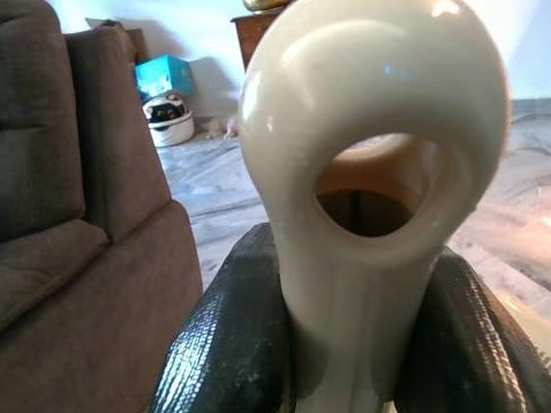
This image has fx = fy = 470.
Question: Tell me the distance between the camera and point [159, 261].
A: 98cm
B: 179cm
Answer: A: 98cm

Question: Is point [336, 351] nearer to the point the photo was taken from than point [119, 342]?
A: No
B: Yes
Answer: B: Yes

Question: Which has the lower depth value, point [543, 280] or point [24, 80]?
A: point [543, 280]
B: point [24, 80]
Answer: B: point [24, 80]

